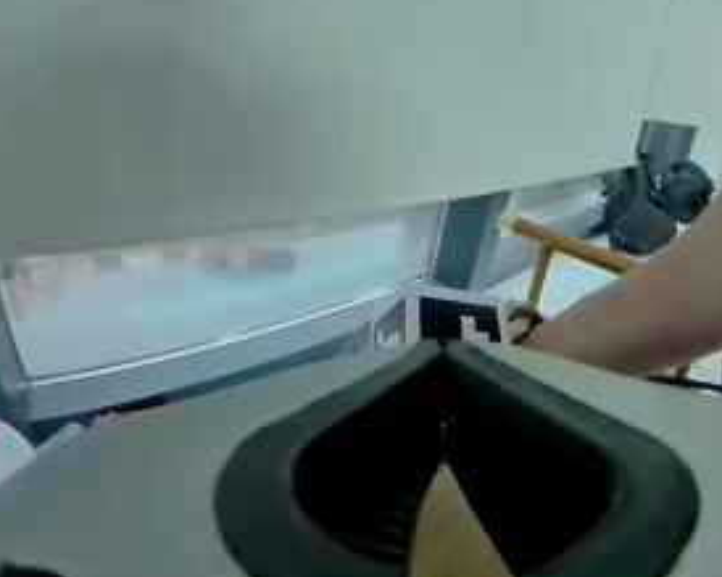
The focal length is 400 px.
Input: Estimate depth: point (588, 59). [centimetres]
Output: 71.5
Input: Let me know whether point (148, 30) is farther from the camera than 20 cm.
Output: Yes
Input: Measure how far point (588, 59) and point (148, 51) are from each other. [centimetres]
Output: 89.9
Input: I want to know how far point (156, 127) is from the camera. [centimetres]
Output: 36.1
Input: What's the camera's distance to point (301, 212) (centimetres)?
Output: 50.8
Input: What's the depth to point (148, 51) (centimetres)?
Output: 31.3
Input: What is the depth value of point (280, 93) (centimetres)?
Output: 40.5
